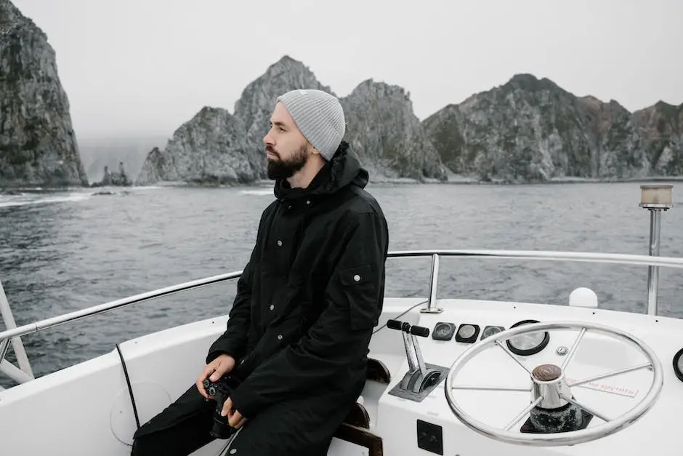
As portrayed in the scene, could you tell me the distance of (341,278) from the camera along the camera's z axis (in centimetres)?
132

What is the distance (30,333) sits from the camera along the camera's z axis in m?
1.52

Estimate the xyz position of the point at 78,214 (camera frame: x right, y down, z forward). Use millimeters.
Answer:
(-16277, -855, 30828)

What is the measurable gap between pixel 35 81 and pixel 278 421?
28.5m

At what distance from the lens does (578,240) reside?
1359 inches

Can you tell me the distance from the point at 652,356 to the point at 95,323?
915 inches

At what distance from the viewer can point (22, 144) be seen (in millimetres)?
23578

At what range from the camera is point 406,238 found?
34062 millimetres

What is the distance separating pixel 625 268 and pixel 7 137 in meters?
31.6

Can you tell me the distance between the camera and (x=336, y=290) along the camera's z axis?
133 cm

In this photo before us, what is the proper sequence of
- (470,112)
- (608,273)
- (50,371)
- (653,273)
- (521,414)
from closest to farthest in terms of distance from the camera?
(521,414), (653,273), (50,371), (608,273), (470,112)

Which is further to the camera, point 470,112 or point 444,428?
point 470,112

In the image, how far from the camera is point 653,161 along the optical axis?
91.1 feet

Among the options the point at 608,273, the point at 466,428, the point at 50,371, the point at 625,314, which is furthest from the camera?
the point at 608,273

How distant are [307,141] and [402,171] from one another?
1650 inches

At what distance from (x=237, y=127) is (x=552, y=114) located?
22.7 metres

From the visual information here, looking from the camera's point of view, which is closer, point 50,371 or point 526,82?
point 50,371

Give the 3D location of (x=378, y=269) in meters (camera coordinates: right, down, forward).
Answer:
(0.10, 0.11, 1.37)

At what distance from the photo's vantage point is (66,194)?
3055cm

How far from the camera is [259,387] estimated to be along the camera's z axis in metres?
1.28

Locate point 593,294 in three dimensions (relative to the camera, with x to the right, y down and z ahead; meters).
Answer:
(0.99, 0.26, 1.96)

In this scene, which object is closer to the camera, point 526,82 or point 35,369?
point 35,369

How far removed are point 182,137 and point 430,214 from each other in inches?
824
